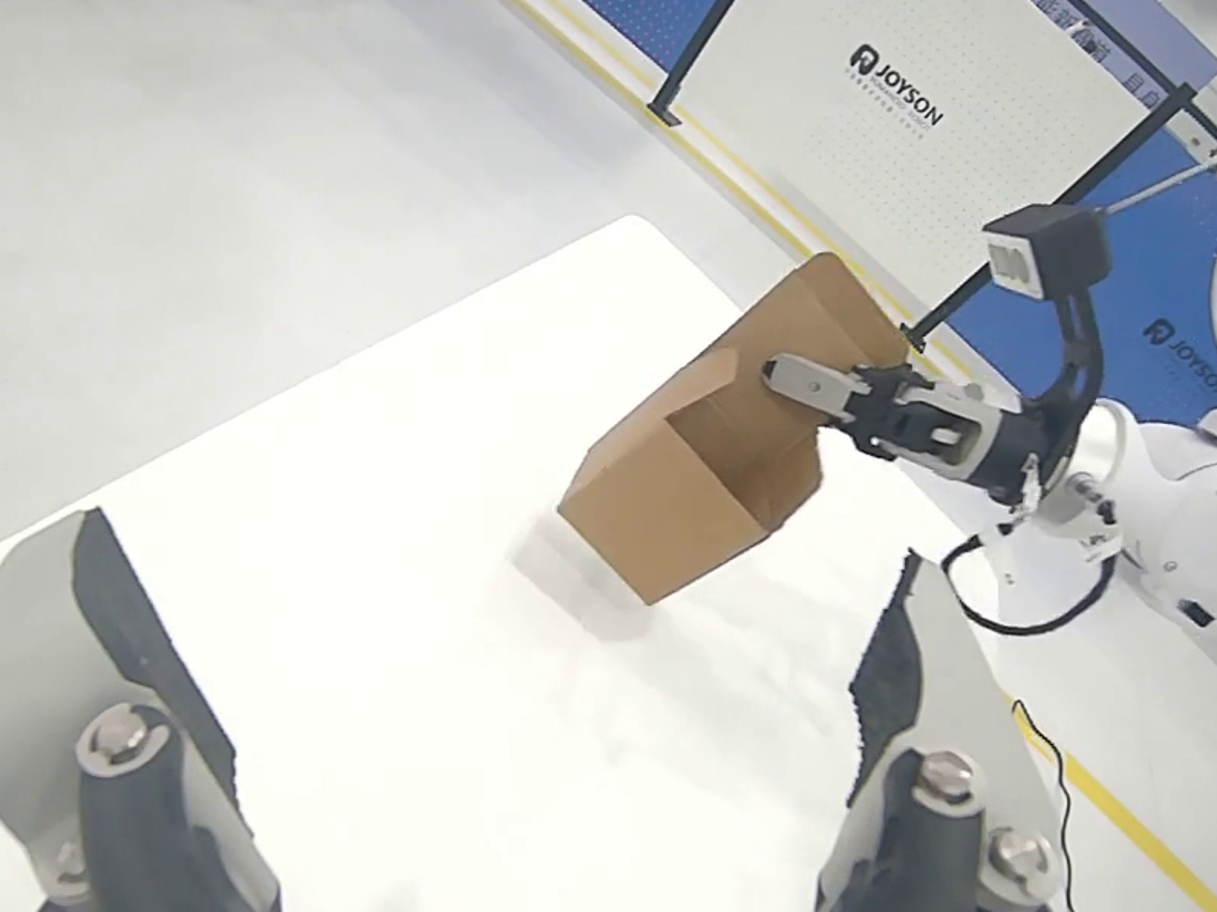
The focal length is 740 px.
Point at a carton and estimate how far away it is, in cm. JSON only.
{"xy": [674, 493], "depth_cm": 39.8}
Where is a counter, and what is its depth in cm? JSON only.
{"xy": [337, 692], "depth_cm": 34.5}
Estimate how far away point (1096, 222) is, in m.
0.313
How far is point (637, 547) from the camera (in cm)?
42.8
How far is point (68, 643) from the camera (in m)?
0.078
